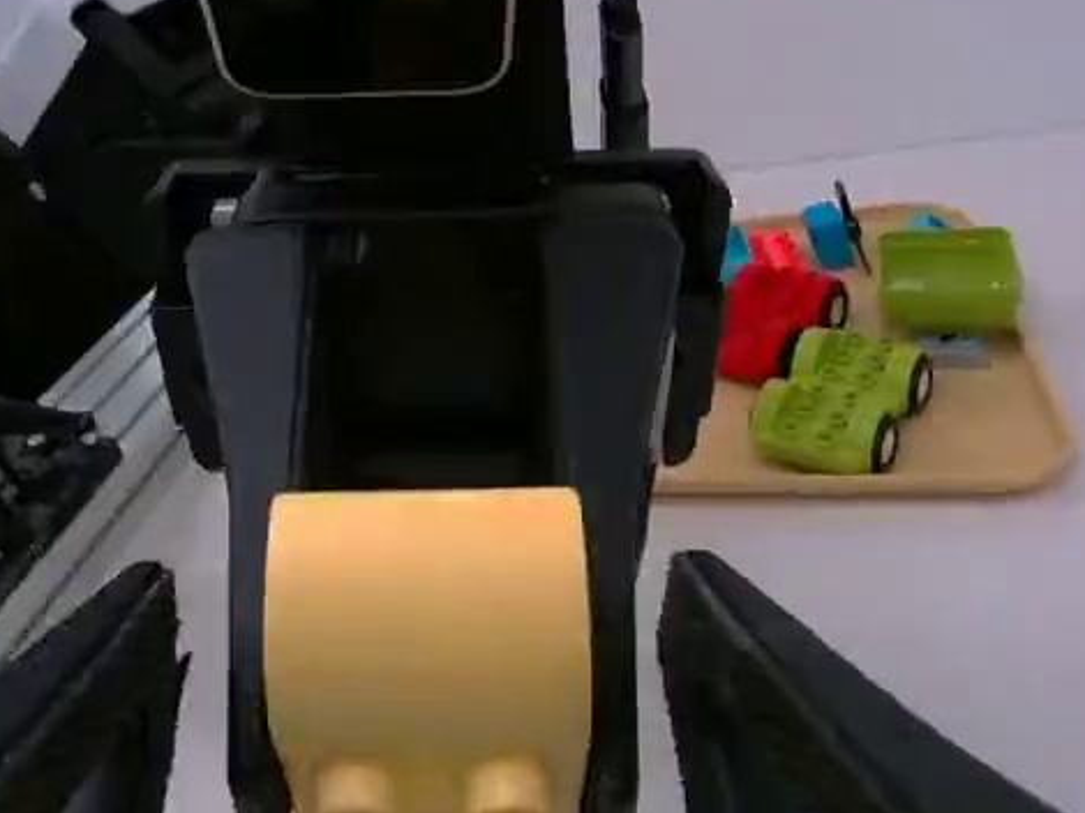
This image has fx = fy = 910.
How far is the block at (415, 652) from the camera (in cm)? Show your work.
Physical size ≈ 3.1 cm
Edge pixels: (264, 652), (589, 652)
Size in pixels = 589 − 264 = 325 px
Distance = focal length × physical size ÷ size in pixels = 910 × 3.1 ÷ 325 = 8.7 cm
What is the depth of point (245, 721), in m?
0.09
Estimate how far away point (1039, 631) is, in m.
0.33
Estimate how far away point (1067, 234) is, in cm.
54.4
